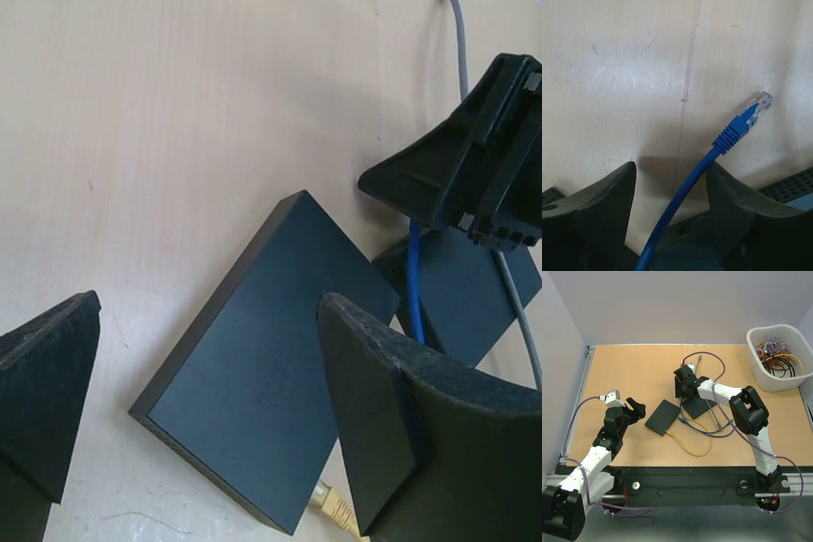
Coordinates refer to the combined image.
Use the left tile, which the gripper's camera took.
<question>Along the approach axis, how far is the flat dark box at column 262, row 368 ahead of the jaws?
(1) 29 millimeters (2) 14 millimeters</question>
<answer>(1) 29 millimeters</answer>
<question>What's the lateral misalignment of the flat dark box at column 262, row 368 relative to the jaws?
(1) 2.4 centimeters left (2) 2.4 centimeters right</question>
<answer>(2) 2.4 centimeters right</answer>
